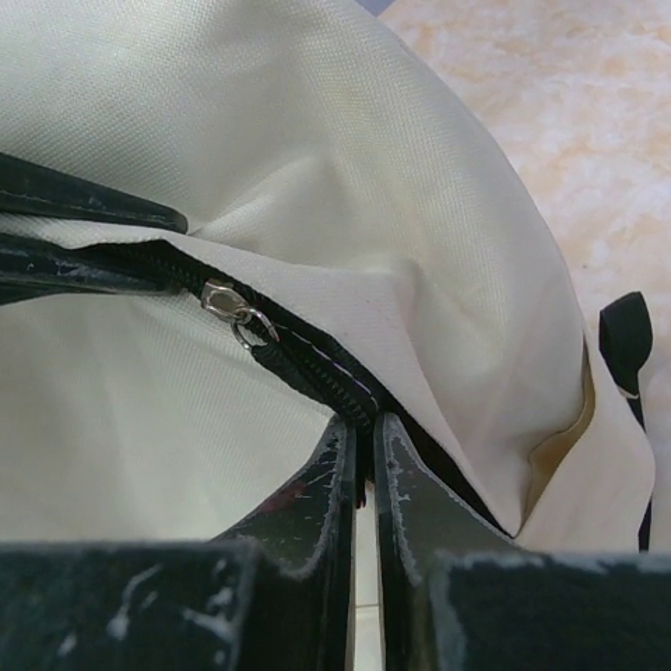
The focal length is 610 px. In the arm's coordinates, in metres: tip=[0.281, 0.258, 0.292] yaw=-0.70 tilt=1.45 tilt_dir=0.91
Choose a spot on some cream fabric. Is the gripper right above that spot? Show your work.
Cream fabric: pixel (71, 415)
Spot straight below the gripper: (371, 422)
Error right in the image ≈ -0.122 m
Error up in the image ≈ 0.030 m
Image right, in the arm's axes = (cos(yaw), sin(yaw)) = (cos(-0.70), sin(-0.70)) = (0.765, -0.644)
Image up, in the arm's axes = (-sin(yaw), cos(yaw)) = (0.644, 0.765)
Move = error right × image right + error up × image up = -0.122 × (0.765, -0.644) + 0.030 × (0.644, 0.765) = (-0.074, 0.102) m
Target = tip + move = (0.281, 0.258) + (-0.074, 0.102) = (0.207, 0.360) m
Length of the move = √((-0.074)² + 0.102²) = 0.126 m
Lined up (within 0.02 m)? 0.126 ≥ 0.02, so no
